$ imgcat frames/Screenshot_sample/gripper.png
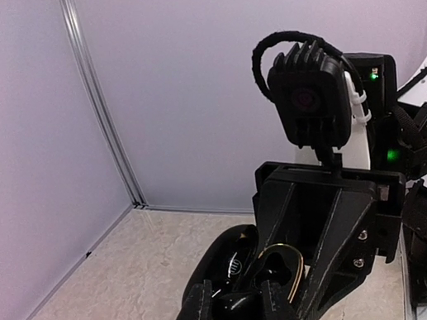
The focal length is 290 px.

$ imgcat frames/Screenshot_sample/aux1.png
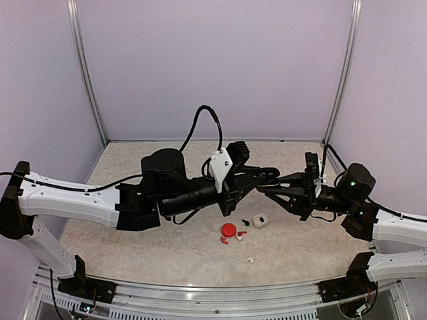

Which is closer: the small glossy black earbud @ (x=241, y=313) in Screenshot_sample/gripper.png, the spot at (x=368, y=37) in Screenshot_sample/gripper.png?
The small glossy black earbud @ (x=241, y=313) in Screenshot_sample/gripper.png.
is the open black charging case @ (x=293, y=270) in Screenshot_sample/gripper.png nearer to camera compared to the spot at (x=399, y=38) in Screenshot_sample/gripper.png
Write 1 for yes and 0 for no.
1
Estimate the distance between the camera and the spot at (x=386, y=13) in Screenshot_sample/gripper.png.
About 17 in.
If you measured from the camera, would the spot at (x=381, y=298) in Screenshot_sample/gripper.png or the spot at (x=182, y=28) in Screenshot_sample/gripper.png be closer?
The spot at (x=381, y=298) in Screenshot_sample/gripper.png.
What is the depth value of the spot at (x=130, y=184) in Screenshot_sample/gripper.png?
About 35 in.
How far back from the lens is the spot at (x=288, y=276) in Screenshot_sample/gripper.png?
About 5 in.
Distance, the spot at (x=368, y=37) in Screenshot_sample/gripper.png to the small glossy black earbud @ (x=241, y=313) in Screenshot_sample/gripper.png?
About 21 in.
